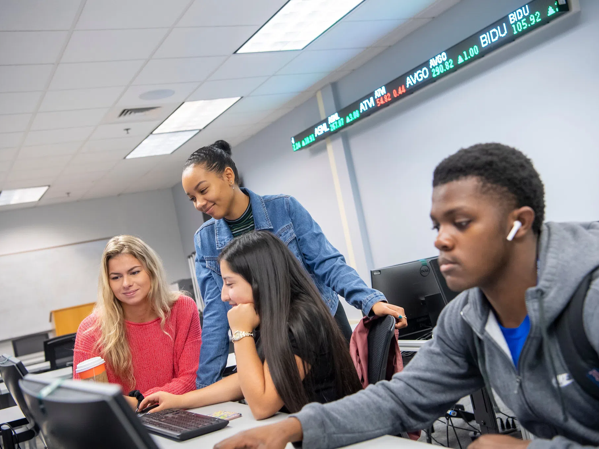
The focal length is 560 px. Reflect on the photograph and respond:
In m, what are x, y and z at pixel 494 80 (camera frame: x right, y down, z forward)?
(1.36, -1.01, 3.89)

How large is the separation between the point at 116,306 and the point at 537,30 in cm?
298

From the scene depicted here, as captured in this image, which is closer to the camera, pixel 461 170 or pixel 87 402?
pixel 87 402

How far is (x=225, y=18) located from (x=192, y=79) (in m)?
1.08

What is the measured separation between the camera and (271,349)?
146 centimetres

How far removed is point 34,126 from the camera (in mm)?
4937

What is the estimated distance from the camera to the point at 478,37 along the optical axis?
3696 millimetres

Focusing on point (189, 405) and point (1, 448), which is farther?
point (1, 448)

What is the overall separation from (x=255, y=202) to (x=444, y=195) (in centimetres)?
125

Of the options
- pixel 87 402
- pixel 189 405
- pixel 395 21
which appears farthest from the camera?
pixel 395 21

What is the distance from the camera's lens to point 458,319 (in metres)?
1.07

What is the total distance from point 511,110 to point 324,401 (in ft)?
9.82

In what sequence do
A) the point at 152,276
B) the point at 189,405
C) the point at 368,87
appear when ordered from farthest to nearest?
the point at 368,87 → the point at 152,276 → the point at 189,405

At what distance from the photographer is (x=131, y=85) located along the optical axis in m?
4.38

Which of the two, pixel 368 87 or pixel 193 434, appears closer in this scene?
pixel 193 434

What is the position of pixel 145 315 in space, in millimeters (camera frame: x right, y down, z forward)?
(-587, 349, 2142)

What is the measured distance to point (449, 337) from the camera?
42.6 inches

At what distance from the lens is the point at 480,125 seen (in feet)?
13.2

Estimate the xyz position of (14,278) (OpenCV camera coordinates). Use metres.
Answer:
(-4.19, 0.79, 8.31)

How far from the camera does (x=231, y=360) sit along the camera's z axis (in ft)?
9.36

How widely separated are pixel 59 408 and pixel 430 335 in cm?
206

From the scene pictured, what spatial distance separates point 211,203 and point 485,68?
2749 mm

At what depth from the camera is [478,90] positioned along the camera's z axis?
158 inches
